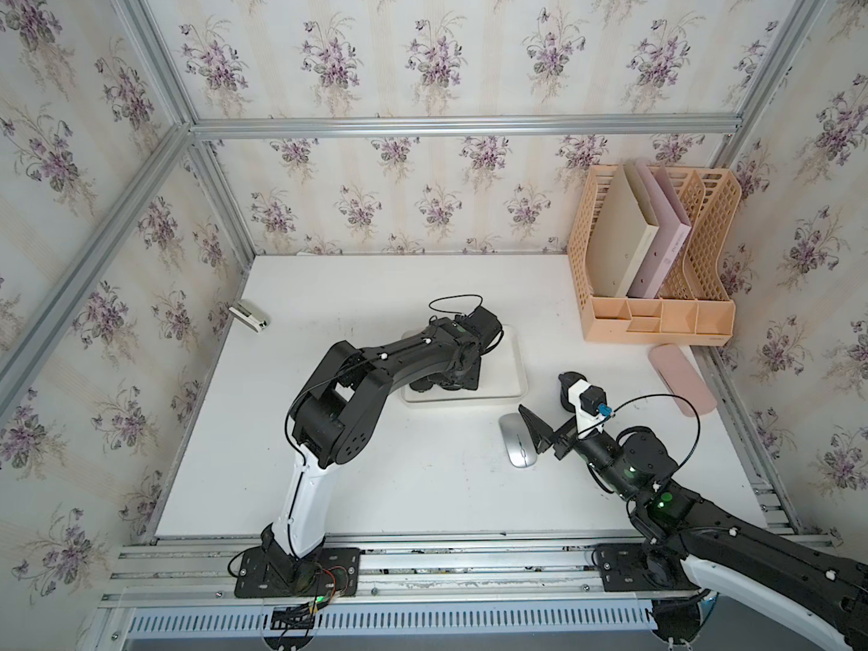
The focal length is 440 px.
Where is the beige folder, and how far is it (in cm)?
(621, 232), 101.8 cm
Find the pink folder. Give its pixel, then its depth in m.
(672, 234), 0.882 m
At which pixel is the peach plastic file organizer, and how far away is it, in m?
(694, 304), 1.015 m
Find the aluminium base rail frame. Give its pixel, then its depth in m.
(528, 596), 0.726 m
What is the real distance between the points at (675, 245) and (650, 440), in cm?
45.3
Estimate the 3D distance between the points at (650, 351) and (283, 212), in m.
0.977
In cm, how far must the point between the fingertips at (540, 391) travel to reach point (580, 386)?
11.4
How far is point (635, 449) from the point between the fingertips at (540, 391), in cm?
19.2
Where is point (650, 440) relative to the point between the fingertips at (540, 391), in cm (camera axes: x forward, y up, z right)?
-15.4, -3.5, 11.9
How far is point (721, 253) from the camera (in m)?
1.066
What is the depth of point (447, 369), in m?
0.694
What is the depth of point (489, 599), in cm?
72.5
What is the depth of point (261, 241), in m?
1.226
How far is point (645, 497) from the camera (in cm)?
60.6
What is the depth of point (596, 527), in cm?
79.1
